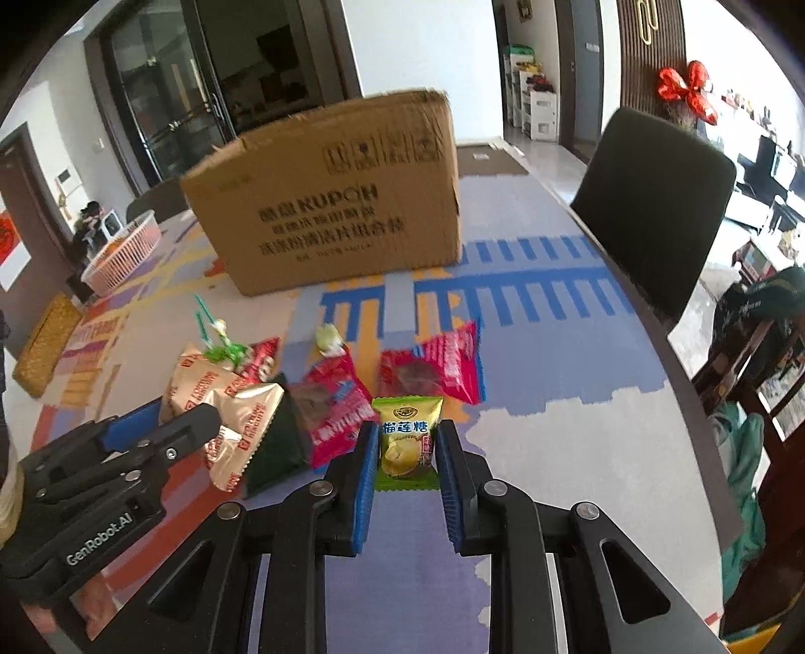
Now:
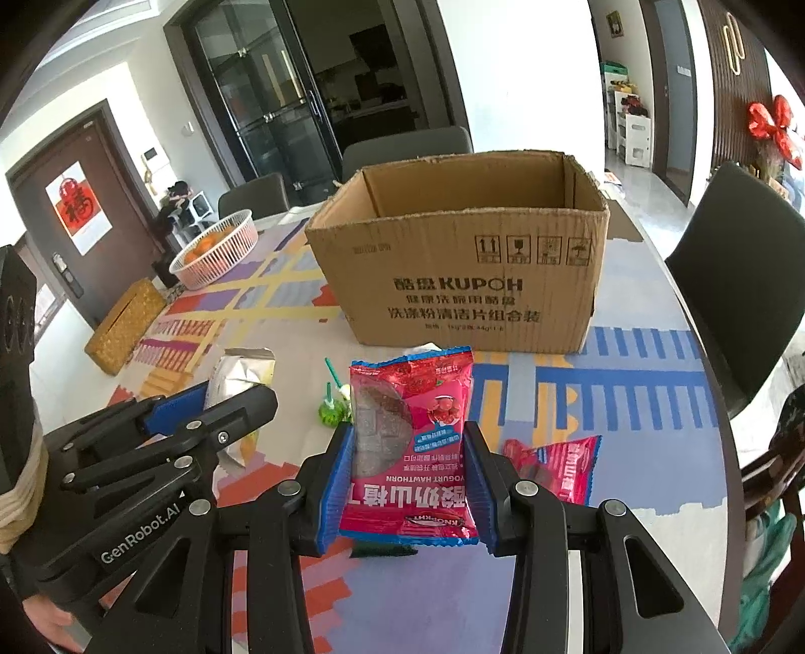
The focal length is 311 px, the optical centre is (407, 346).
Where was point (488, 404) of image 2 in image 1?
[365, 322]
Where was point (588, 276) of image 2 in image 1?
[441, 171]
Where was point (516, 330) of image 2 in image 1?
[384, 244]
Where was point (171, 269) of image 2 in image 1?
[83, 278]
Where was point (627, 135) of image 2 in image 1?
[532, 111]
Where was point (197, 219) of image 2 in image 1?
[110, 239]
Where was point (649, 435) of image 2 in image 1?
[551, 326]
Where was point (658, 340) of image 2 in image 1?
[548, 245]
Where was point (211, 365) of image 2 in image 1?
[117, 355]
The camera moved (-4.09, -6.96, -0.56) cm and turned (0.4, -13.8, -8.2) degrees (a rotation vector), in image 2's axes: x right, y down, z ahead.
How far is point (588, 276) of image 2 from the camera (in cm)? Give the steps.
Match in image 1: (441, 171)
Lens distortion: too large to triangulate
Depth ≈ 19.3 cm
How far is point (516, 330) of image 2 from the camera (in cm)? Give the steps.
Match in image 1: (384, 244)
Lens distortion: small
Corrected for the turn = (384, 244) rotated by (-0.4, 13.8, 8.2) degrees = (474, 248)
Shift in y = 248 - 330 = -82 px
Pixels from centre = 248 - 346 = -98 px
Depth = (focal length · move down - pixels from centre · move ahead) / shift = (311 · (-6.96) - (-98) · (-0.56)) / (-82) = (-2164.56 - 54.88) / (-82) = -2219.44 / (-82) = 27.1 cm
